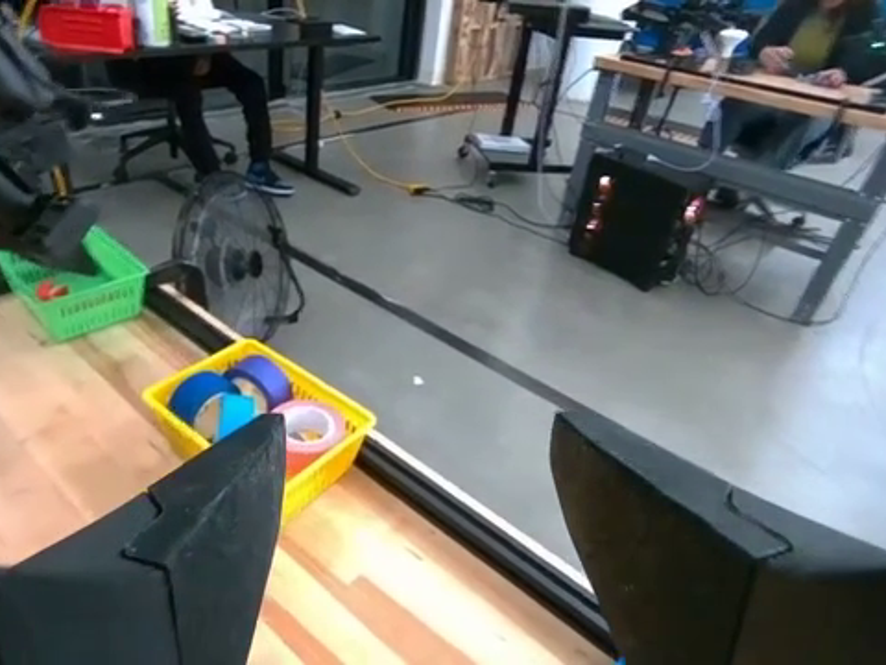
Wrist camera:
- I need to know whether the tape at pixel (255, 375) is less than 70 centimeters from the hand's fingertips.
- yes
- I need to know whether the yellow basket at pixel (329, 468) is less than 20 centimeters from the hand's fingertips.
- no
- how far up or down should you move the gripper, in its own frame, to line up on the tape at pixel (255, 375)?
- down: 15.0 centimeters
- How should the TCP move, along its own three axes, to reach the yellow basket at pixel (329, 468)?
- left: 4.3 centimeters, down: 19.6 centimeters and forward: 28.8 centimeters
